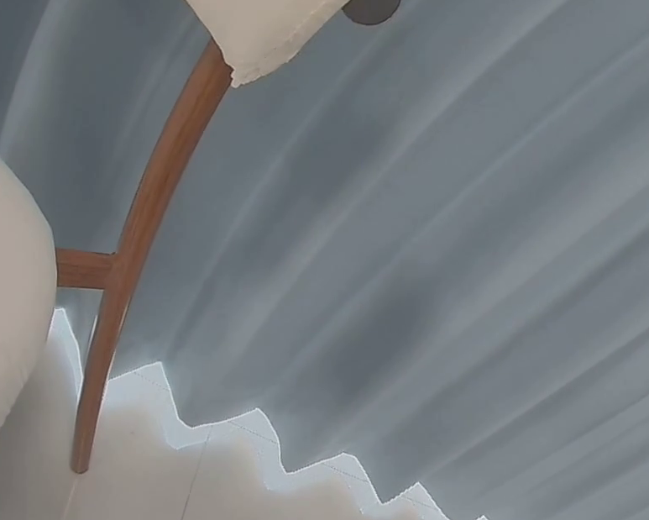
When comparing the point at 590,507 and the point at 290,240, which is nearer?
the point at 290,240

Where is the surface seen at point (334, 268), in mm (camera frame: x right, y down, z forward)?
(13, 10, 598)

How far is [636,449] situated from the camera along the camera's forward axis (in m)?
0.68

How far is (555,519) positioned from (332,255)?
84.2 centimetres

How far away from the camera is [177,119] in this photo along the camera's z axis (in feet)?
1.08

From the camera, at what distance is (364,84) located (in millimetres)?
514

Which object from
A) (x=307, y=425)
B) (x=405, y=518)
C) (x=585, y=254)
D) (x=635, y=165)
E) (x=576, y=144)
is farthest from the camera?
(x=405, y=518)

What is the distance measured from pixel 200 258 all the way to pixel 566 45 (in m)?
0.54

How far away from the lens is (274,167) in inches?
23.70

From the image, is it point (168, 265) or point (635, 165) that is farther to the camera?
point (168, 265)

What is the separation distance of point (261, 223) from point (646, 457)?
34.03 inches

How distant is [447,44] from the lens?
17.55 inches

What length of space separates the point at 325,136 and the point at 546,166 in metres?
0.27

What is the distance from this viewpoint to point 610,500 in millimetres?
784

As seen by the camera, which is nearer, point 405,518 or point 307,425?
point 307,425

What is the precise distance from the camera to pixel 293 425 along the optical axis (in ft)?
2.53

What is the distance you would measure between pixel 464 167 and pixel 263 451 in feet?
2.03

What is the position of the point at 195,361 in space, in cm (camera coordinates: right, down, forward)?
(-20.8, 14.9, 70.8)

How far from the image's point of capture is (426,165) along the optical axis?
51.4 cm

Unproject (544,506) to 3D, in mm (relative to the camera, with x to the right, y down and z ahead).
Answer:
(484, 575, 816)

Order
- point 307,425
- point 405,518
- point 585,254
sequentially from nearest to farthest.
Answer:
point 585,254
point 307,425
point 405,518

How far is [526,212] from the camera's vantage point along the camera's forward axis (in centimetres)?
51.0

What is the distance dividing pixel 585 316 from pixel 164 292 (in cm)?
63.3
